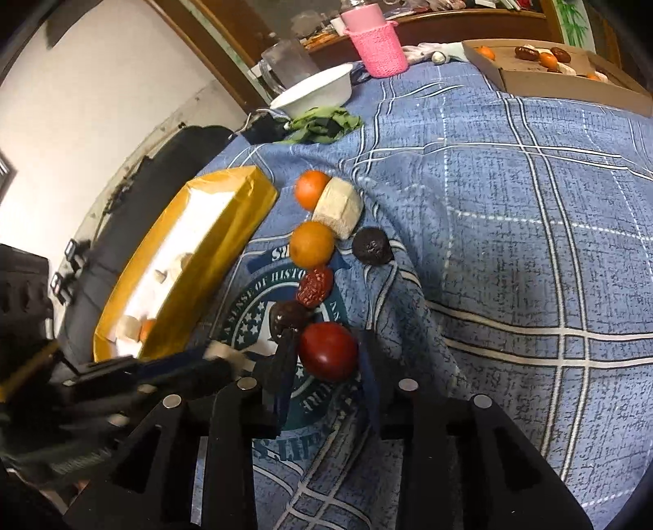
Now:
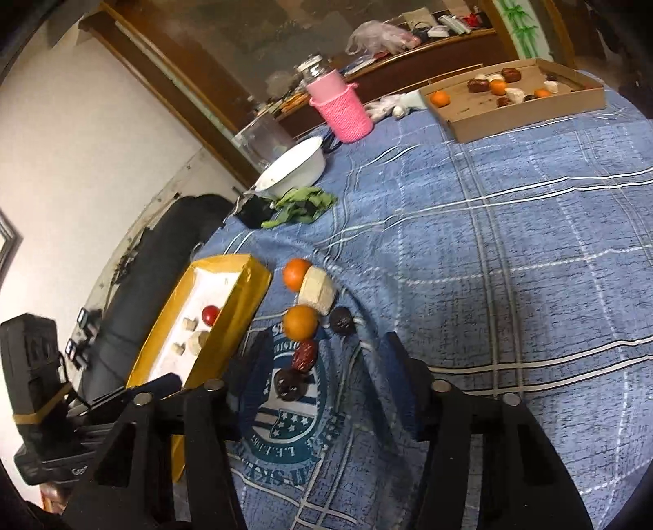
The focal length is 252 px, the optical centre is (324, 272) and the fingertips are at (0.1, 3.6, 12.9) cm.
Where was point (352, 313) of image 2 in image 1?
[390, 235]
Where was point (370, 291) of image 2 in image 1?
[414, 211]
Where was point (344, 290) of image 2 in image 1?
[377, 208]
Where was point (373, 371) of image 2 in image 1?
[425, 314]
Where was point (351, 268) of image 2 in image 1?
[386, 185]
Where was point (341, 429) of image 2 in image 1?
[365, 390]
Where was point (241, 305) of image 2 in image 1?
[237, 222]
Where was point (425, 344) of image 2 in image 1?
[480, 289]
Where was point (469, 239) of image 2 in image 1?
[526, 182]
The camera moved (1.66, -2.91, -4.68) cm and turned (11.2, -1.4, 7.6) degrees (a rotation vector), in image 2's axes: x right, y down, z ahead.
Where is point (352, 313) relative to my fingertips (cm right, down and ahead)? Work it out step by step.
In image 1: (390, 235)
Lens distortion: small
Corrected for the turn = (390, 235) rotated by (-11.2, 1.4, -7.6) degrees = (394, 276)
Parallax in x = 394 - 352 = 42 px
Pixels from centre = 394 - 324 = 70 px
Depth = (focal length · move right - pixels from centre · move ahead) / parallax = (252 · 1.66 - 70 · (-4.68)) / 42 = (418.32 - (-327.6)) / 42 = 745.92 / 42 = 17.8 cm
Right of the camera = (x - centre x) · depth / focal length = (352 - 324) · 17.8 / 252 = 2.0 cm
Down from the camera = (y - centre y) · depth / focal length = (313 - 272) · 17.8 / 252 = 2.9 cm
Offset = (right, down, depth) - fingertips = (2.0, 2.9, 17.8) - (0.1, 3.6, 12.9) = (1.9, -0.7, 4.9) cm
Between the fingers? no
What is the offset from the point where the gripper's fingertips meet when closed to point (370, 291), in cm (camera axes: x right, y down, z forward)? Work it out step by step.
In image 1: (414, 211)
Lens distortion: too large to triangulate
Depth ≈ 18.1 cm
Right of the camera = (x - centre x) · depth / focal length = (370 - 324) · 18.1 / 252 = 3.3 cm
Down from the camera = (y - centre y) · depth / focal length = (291 - 272) · 18.1 / 252 = 1.4 cm
Offset = (right, down, depth) - fingertips = (3.3, 1.4, 18.1) - (0.1, 3.6, 12.9) = (3.2, -2.2, 5.2) cm
Between the fingers? no
